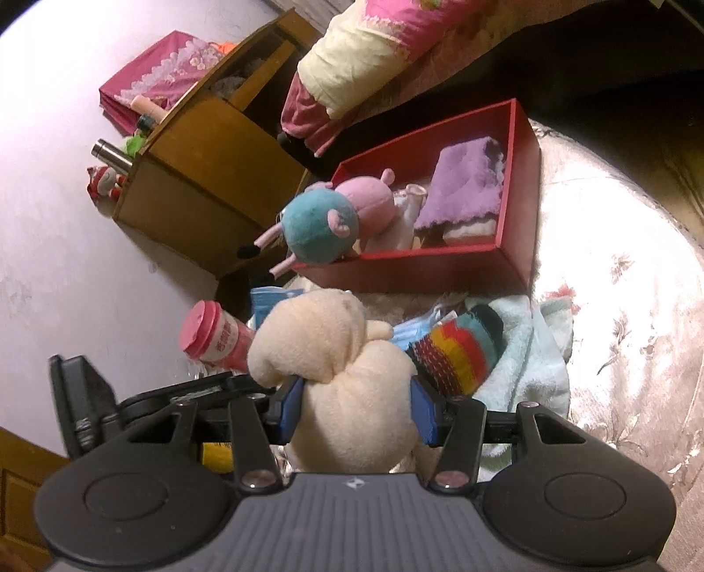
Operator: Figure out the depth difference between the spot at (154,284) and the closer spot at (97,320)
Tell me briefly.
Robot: About 19.2 centimeters further away.
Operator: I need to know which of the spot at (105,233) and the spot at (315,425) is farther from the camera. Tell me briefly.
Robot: The spot at (105,233), it's more distant.
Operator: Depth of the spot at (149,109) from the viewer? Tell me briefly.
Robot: It's 82.5 centimeters away.
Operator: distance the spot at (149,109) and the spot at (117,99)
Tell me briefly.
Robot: Looks like 29.7 centimeters.
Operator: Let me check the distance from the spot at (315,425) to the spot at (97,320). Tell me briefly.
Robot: Approximately 115.8 centimeters.
